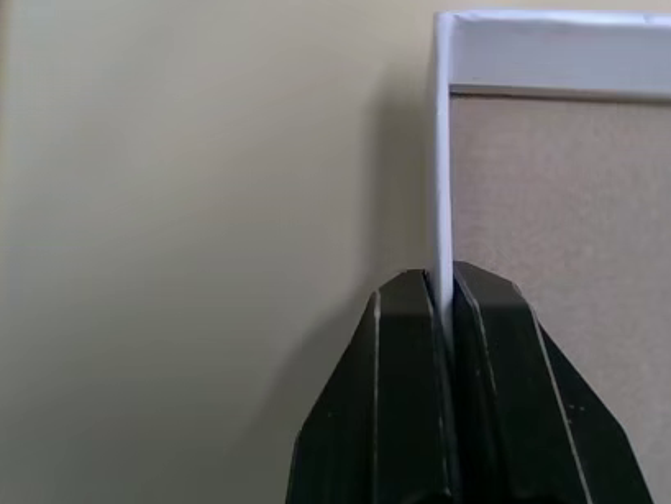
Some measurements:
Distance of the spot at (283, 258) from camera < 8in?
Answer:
Yep.
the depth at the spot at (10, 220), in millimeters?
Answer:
About 114mm.
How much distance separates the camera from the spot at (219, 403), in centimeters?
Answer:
About 10.4cm.
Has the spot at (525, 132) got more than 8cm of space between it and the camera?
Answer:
Yep.
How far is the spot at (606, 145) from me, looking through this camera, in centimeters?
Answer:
About 11.1cm.
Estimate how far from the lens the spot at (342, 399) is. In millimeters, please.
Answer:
About 68mm.
